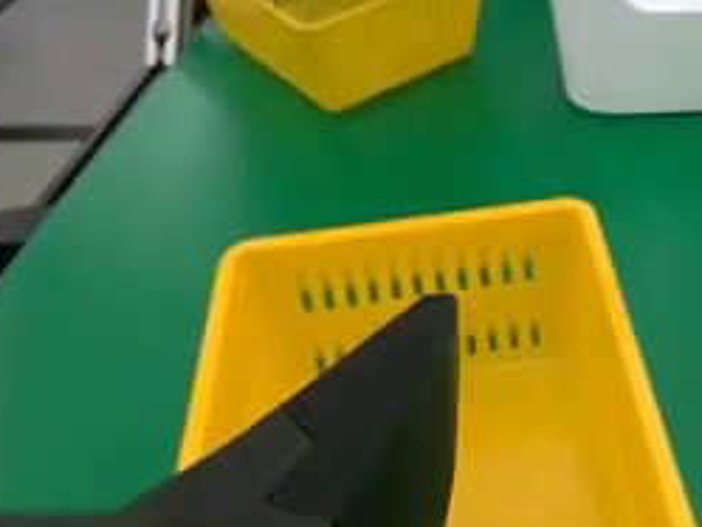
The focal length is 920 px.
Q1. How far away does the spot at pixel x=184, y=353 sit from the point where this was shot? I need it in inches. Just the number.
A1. 13.6

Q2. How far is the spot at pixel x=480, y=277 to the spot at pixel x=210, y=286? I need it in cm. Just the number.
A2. 12.9

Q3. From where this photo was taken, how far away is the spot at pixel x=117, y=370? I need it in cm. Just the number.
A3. 34.5

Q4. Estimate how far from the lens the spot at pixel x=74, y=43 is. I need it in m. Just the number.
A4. 2.399

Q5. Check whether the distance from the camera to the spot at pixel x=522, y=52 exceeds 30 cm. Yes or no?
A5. yes

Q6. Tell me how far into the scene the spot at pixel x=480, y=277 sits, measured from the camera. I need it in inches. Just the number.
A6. 11.1

